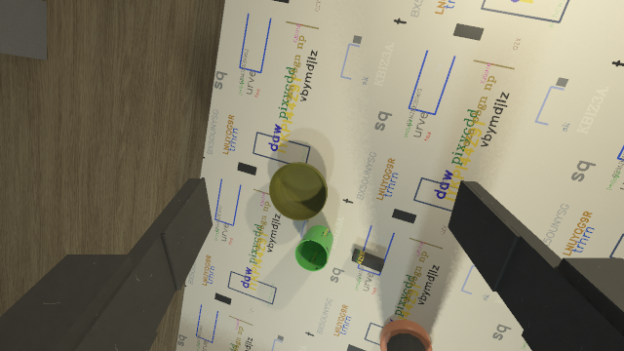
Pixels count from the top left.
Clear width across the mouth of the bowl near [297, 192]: 0.096 metres
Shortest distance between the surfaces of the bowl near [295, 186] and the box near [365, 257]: 0.096 metres
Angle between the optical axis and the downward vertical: 18°
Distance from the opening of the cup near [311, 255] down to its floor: 0.061 metres
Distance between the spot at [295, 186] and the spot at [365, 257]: 0.171 metres
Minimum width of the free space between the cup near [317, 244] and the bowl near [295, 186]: 0.025 metres
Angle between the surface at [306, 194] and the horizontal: 0°
